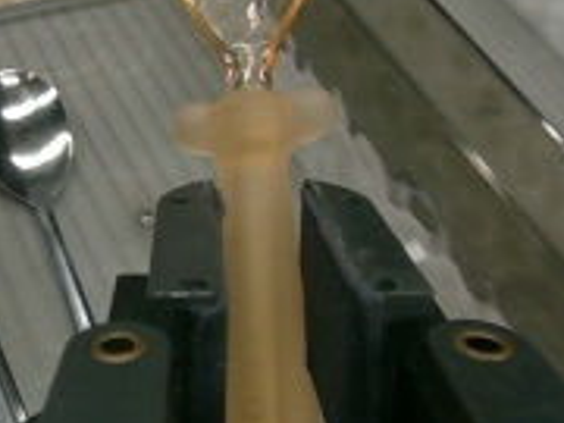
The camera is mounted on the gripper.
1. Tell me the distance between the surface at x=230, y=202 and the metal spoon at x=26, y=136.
Estimated: 17.7 centimetres.
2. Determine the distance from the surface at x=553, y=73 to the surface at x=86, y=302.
Roughly 28.4 centimetres in a straight line.
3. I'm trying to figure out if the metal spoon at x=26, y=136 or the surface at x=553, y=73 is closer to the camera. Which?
It's the metal spoon at x=26, y=136.
